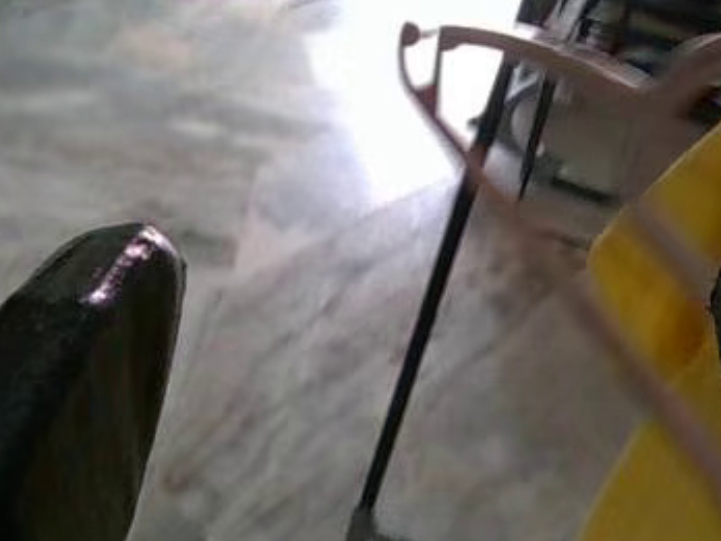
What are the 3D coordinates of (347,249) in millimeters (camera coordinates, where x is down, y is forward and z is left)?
(-33, 1297, 21)

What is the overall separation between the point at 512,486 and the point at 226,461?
1.122 ft

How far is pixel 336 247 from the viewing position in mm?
1294

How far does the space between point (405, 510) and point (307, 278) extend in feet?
1.292

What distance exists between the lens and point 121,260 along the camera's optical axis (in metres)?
0.084

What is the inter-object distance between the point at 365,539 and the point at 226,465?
18.8cm

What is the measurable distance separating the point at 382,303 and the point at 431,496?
12.60 inches

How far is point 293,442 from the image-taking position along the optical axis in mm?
1017

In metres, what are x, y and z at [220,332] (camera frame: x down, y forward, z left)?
(0.082, 1.131, 0.188)

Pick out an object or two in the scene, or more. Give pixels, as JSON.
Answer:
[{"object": "hanger", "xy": [666, 106]}]

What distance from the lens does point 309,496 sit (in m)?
0.966

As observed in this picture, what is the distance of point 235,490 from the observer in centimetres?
95.8

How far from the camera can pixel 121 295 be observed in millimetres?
78

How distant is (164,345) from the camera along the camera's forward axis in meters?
0.095

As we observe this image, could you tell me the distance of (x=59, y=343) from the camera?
0.068 metres
